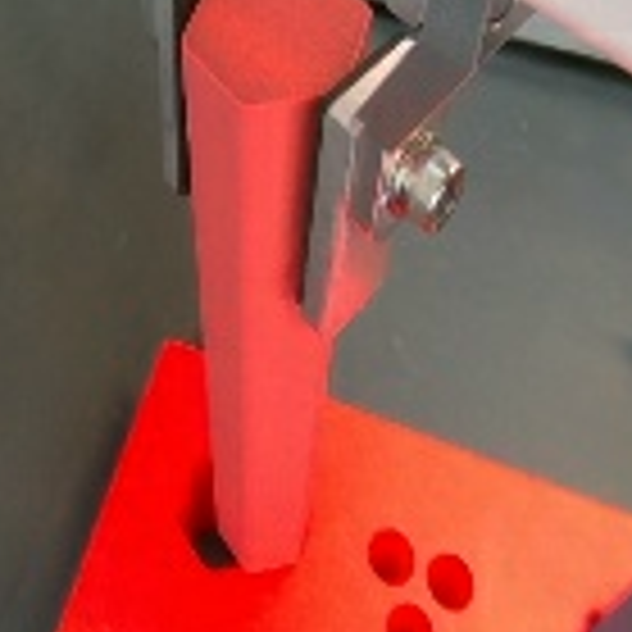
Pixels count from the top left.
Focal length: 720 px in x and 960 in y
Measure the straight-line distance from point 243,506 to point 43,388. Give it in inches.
4.0 in
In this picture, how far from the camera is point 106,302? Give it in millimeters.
286 mm
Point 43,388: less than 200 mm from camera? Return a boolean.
false
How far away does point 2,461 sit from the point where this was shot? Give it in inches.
9.4 in
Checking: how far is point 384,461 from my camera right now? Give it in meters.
0.258 m
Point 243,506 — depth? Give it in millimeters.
201 mm
